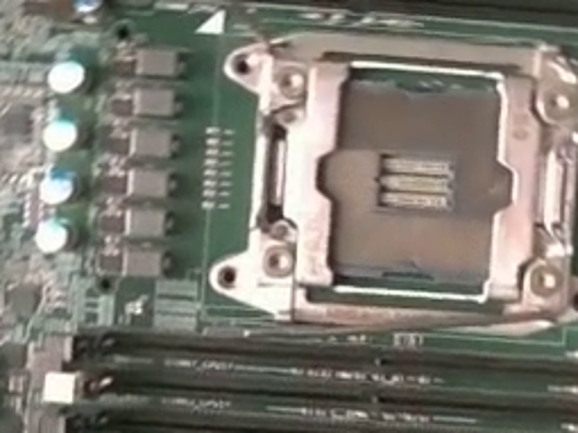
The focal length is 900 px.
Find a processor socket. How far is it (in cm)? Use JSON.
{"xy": [415, 162], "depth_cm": 23.6}
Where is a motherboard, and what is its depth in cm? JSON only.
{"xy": [329, 177], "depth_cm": 23.4}
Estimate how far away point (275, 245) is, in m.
0.231
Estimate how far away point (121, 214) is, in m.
0.236
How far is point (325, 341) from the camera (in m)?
0.237
